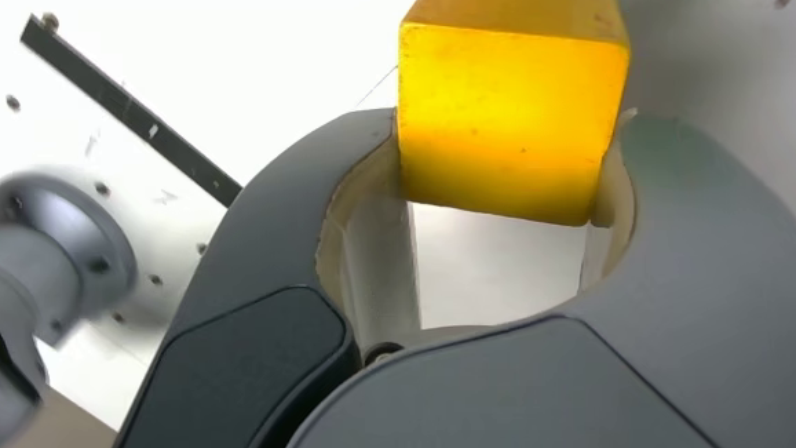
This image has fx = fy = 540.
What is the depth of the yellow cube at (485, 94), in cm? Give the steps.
True span ≈ 3.9 cm
Edges: (399, 87), (620, 105)
Apparent span = sqrt((620 - 399)^2 + (105 - 87)^2) = 222 px
Distance = focal length * true span / apparent span = 540 * 3.9 / 222 = 9.5 cm
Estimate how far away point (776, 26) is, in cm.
21.1
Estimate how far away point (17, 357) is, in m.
0.277
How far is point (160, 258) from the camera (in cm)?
34.2
